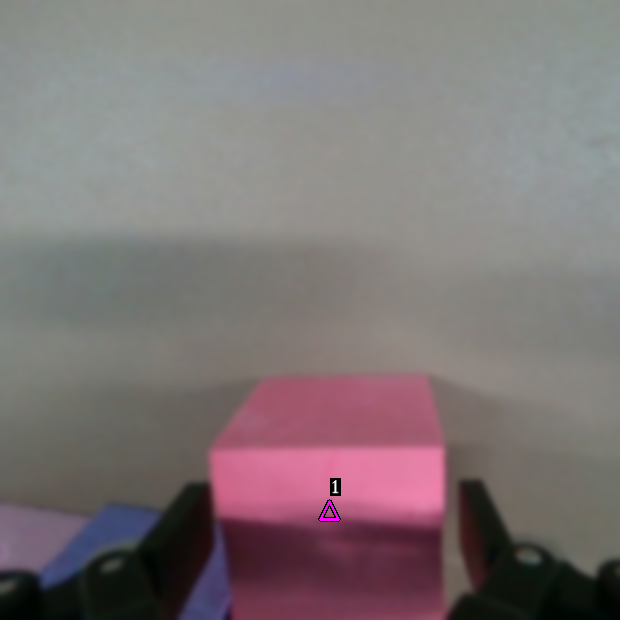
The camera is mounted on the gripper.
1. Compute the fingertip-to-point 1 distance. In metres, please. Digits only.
0.043
